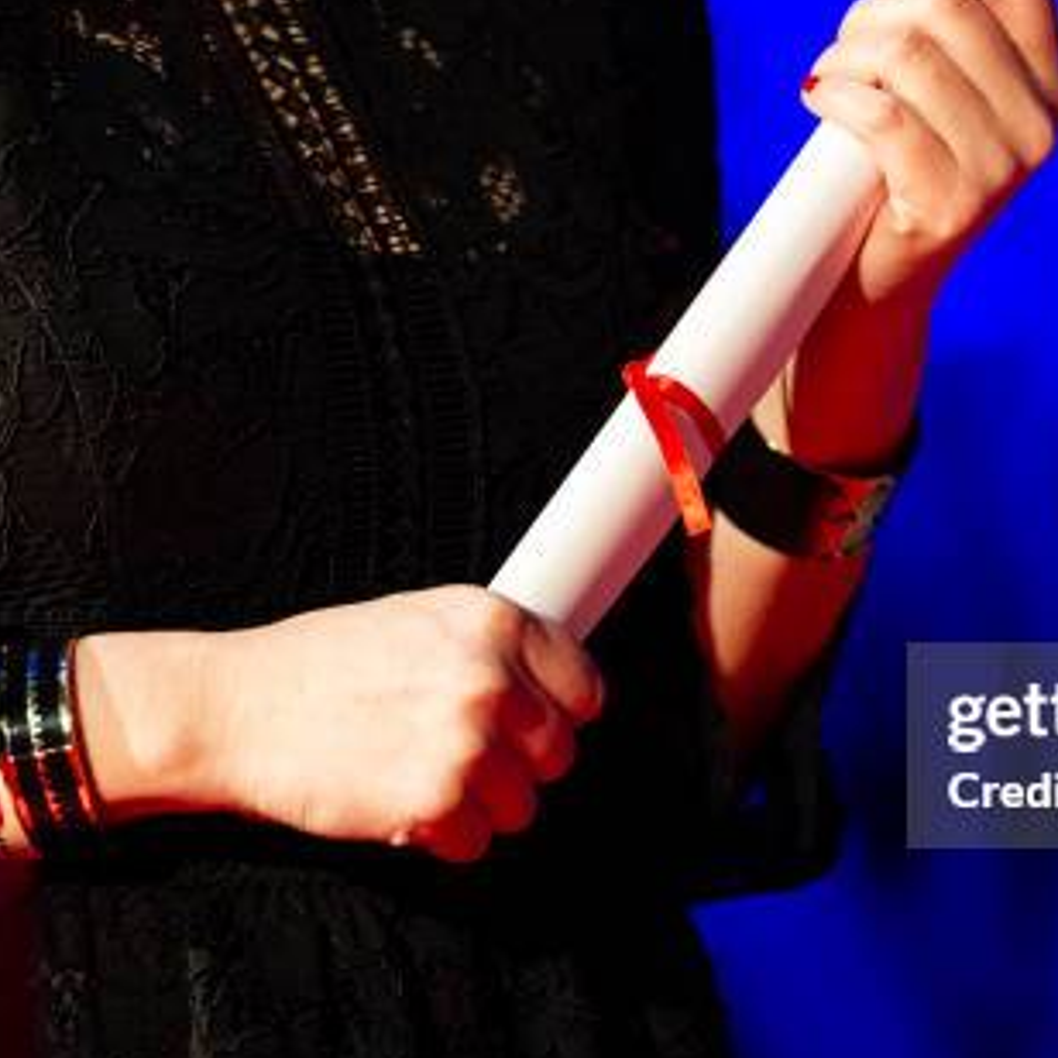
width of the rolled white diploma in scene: 0.1 ft
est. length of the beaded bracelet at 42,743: 0.2 ft
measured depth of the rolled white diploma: 4.4 ft
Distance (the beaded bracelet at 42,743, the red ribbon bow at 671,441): 0.7 ft
